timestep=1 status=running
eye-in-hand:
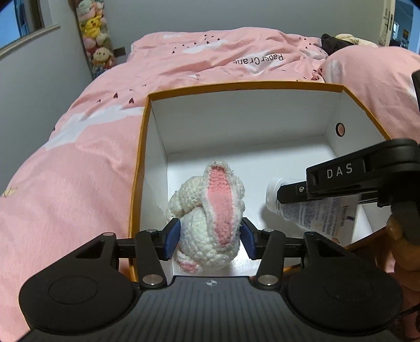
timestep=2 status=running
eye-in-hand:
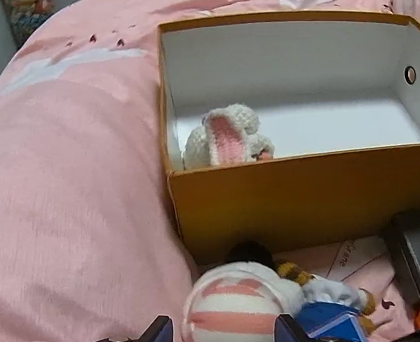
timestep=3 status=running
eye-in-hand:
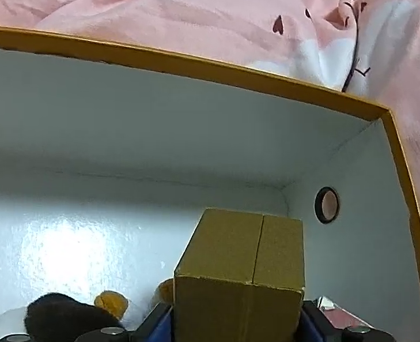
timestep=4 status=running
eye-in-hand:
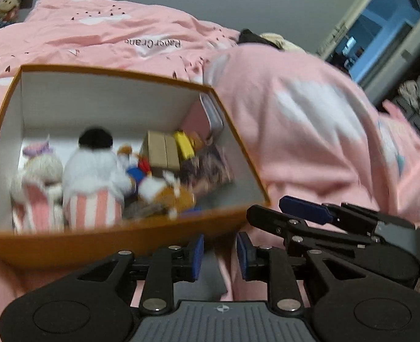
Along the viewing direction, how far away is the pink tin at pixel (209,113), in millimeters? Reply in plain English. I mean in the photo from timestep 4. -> Roughly 325 mm.
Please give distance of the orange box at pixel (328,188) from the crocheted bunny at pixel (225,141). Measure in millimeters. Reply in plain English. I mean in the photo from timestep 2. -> 88 mm or so.
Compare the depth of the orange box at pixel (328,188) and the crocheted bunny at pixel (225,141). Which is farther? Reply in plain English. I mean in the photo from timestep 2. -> My answer is the crocheted bunny.
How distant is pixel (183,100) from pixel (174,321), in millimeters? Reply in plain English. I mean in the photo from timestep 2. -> About 286 mm apart.
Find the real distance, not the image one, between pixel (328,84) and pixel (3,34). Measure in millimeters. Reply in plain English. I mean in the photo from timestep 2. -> Around 1818 mm, point to point.
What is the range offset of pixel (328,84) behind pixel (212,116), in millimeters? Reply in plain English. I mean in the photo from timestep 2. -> Something like 148 mm.
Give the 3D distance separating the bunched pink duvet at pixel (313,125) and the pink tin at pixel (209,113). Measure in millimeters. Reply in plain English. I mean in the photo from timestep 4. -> Approximately 147 mm.
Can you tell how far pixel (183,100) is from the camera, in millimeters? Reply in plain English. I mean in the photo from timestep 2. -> About 430 mm.
